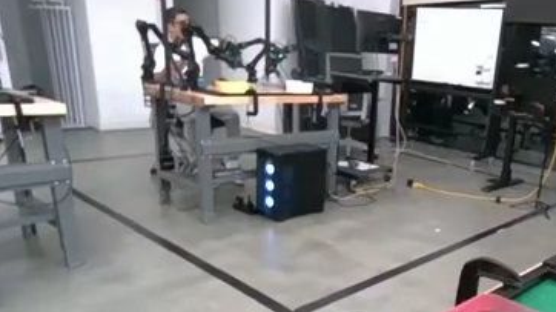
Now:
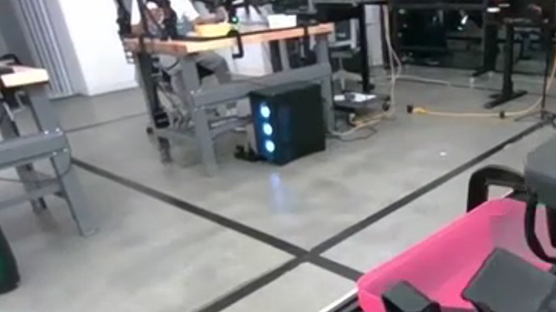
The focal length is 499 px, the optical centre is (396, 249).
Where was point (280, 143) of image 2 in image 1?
[279, 200]
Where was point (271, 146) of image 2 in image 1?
[270, 202]
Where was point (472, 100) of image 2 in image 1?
[470, 182]
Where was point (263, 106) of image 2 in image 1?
[269, 163]
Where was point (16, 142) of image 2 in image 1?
[20, 167]
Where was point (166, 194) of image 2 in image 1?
[159, 235]
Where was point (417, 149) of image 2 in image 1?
[412, 223]
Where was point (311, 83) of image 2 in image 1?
[317, 147]
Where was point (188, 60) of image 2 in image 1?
[203, 111]
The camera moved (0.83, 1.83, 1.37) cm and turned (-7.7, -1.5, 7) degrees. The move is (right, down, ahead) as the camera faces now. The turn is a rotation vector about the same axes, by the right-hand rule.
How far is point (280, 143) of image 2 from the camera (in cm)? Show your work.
In image 1: (279, 200)
Lens distortion: small
With the camera's turn undone = (279, 200) rotated by (7.7, 1.5, -7) degrees = (281, 146)
Parallax in y = 146 - 143 = 3 px, too small to triangulate
Depth by eye ≈ 314.4 cm
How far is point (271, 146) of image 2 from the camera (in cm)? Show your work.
In image 1: (270, 202)
Lens distortion: small
With the camera's turn undone = (270, 202) rotated by (7.7, 1.5, -7) degrees = (272, 149)
Parallax in y = 149 - 146 = 3 px, too small to triangulate
Depth by eye ≈ 315.7 cm
